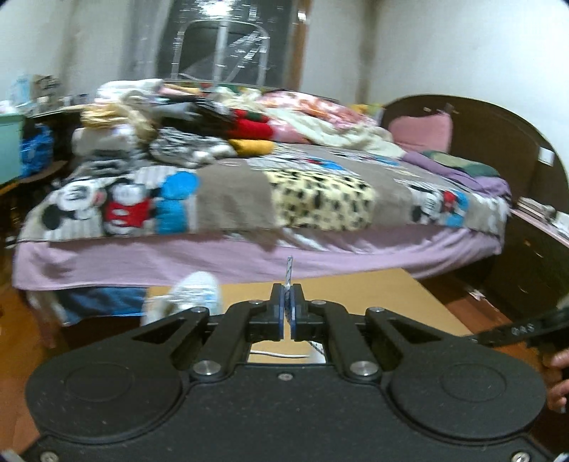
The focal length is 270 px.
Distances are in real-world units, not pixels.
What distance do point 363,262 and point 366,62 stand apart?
8.496ft

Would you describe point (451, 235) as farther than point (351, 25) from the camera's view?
No

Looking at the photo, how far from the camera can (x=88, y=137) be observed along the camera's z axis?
456 millimetres

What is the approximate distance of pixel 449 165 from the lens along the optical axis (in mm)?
1200

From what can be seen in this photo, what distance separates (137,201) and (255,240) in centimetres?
28.3

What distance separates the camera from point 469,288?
1.132 meters

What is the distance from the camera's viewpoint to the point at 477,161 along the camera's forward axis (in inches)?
49.47

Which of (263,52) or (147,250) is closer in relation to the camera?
(147,250)

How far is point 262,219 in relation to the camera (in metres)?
0.598

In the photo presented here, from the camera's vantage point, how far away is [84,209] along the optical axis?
0.443 meters

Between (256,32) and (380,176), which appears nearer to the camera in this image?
(380,176)

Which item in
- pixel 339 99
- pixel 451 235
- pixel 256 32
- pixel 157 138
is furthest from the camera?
pixel 339 99

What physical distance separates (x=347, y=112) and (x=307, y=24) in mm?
1299

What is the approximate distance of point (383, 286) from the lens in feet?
1.984

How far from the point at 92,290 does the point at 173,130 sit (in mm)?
436

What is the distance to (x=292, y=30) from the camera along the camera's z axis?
206.7 centimetres

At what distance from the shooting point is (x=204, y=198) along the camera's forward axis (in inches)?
21.54

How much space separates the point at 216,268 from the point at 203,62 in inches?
85.73

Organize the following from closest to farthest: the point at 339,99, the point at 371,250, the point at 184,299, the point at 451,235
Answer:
the point at 184,299, the point at 371,250, the point at 451,235, the point at 339,99

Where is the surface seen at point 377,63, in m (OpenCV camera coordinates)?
(0.952, -1.725, 2.256)

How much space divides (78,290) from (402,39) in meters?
2.870

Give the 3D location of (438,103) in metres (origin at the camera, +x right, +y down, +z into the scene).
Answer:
(1.140, -0.937, 1.576)

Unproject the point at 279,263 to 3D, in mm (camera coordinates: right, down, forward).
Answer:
(-16, 83, 637)
